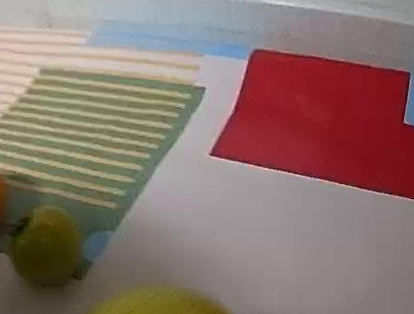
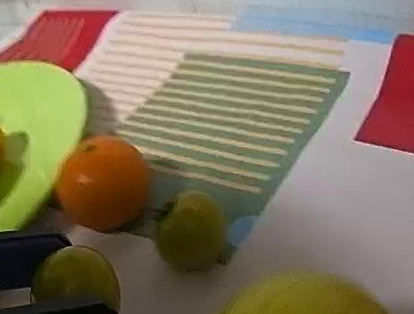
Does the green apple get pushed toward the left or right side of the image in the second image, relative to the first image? Right.
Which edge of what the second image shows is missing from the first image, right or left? Left.
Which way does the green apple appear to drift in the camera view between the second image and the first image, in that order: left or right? Left.
